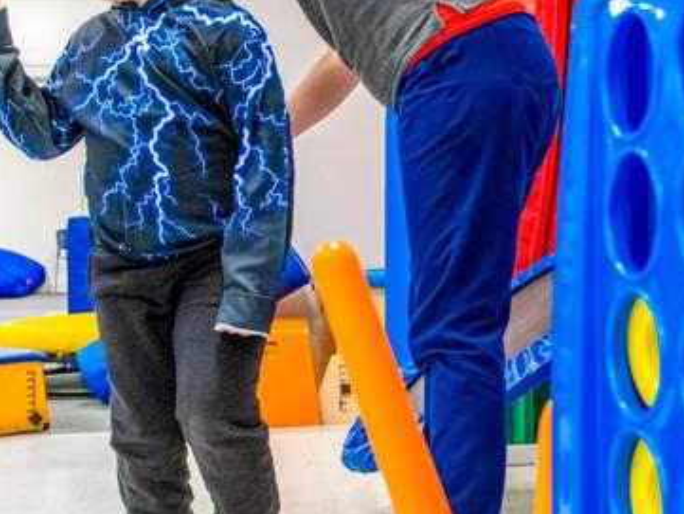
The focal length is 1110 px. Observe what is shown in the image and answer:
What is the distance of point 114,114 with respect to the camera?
141 cm

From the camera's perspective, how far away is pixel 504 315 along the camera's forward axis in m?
1.27

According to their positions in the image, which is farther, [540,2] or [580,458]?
[540,2]

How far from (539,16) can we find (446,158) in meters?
1.77

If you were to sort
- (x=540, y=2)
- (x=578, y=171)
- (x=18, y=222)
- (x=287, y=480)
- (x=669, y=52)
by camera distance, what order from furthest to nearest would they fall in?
(x=18, y=222)
(x=540, y=2)
(x=287, y=480)
(x=578, y=171)
(x=669, y=52)

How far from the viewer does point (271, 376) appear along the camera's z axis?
3.12 m

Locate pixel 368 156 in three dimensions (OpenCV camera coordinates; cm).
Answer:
(9, -35, 390)

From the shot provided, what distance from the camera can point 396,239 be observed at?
3030mm

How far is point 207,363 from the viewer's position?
1.39 meters

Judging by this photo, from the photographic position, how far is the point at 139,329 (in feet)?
4.77

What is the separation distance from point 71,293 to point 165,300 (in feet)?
12.2

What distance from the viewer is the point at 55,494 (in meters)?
2.30

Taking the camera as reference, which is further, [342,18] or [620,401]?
[342,18]

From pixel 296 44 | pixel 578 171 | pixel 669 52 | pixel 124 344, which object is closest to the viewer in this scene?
pixel 669 52

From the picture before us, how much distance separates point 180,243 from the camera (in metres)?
1.41

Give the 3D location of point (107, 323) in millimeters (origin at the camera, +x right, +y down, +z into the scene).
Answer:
(-295, 83, 1455)

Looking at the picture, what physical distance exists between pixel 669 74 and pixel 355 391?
0.78ft

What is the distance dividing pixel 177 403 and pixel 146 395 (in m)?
0.05

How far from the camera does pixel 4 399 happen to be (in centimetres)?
306

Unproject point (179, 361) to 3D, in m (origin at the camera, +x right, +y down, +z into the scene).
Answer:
(-0.20, 0.13, 1.43)

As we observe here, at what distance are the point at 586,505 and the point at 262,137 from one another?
3.03 feet

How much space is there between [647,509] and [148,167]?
3.35ft

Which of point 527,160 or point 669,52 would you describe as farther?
point 527,160
